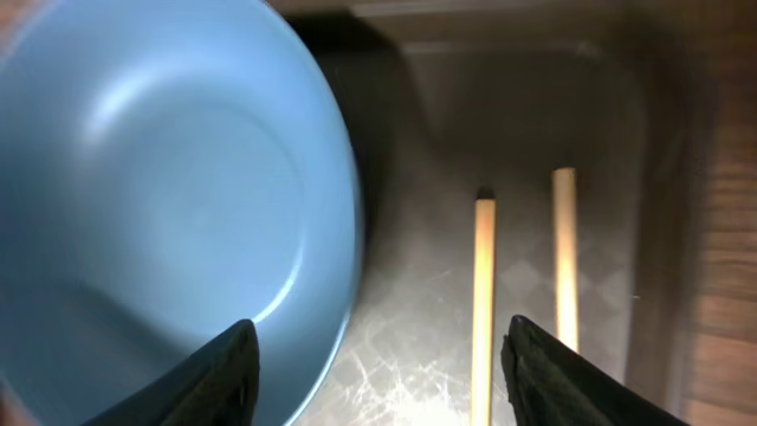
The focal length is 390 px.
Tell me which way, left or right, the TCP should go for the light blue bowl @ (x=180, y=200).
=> Left.
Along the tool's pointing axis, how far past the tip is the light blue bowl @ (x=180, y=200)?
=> About 10.4 cm.
